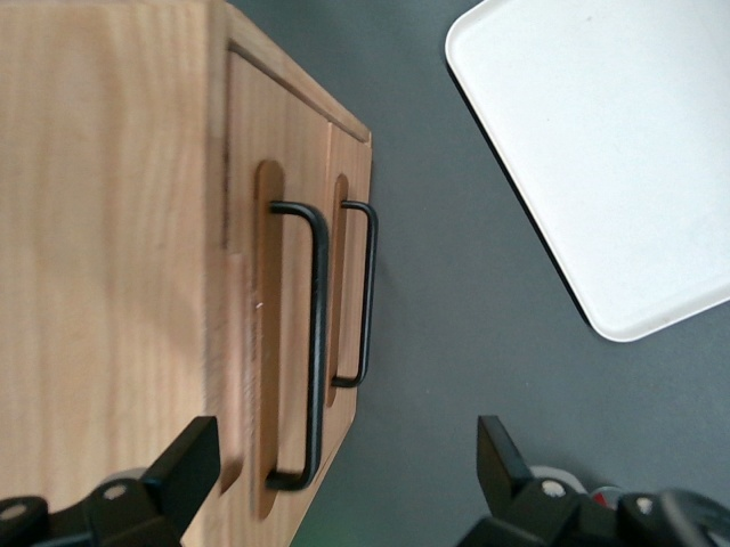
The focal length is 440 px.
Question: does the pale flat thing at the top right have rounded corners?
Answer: yes, it does

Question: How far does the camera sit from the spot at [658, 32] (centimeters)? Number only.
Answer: 41.9

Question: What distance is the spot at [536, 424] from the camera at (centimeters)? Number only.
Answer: 50.3

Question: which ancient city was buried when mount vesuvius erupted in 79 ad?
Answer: pompeii was buried by the eruption.

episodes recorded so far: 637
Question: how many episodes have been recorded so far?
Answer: 637 episodes

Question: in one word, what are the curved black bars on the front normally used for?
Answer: opening

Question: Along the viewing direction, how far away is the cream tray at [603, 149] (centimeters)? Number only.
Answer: 44.5

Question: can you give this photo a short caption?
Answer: wooden cabinet beside a white tray

